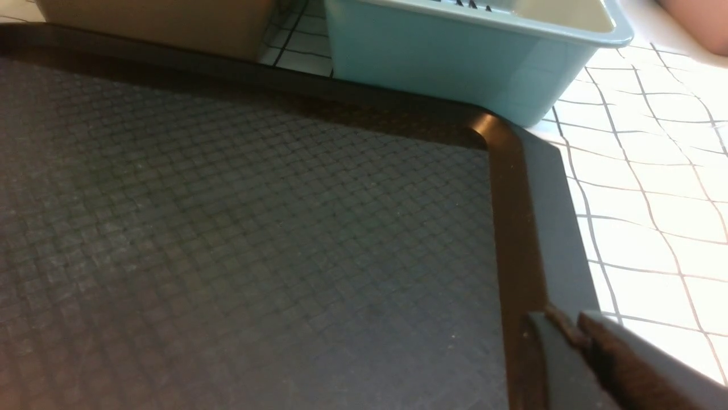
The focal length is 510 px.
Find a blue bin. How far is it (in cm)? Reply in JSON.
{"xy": [455, 63], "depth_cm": 33.7}
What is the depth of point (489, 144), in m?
0.340
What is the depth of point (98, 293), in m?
0.219
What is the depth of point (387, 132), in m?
0.335
